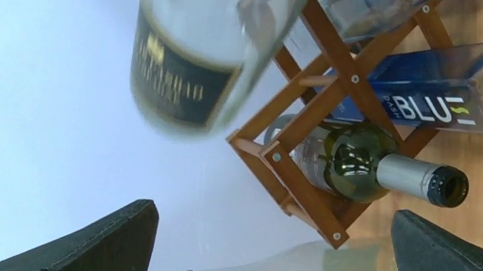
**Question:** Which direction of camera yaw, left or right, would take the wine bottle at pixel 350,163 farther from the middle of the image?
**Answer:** Left

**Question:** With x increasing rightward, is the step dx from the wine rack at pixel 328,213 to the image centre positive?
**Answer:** No

